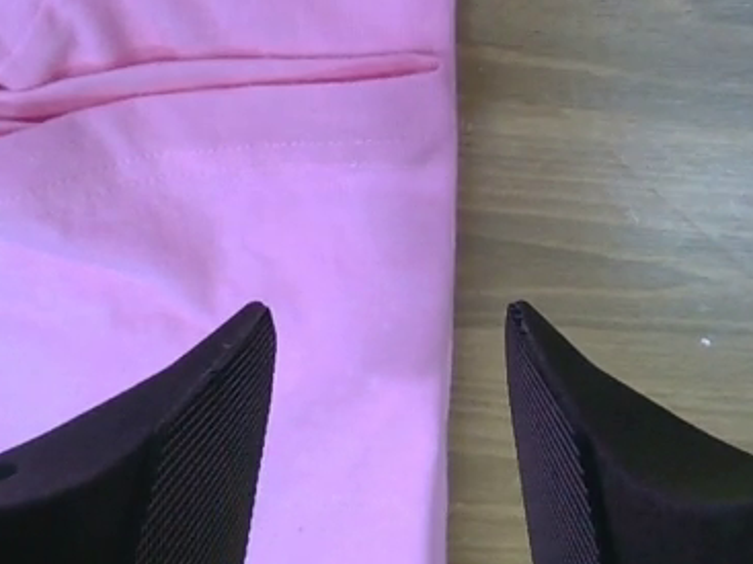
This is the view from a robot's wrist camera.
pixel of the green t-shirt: Green t-shirt not found
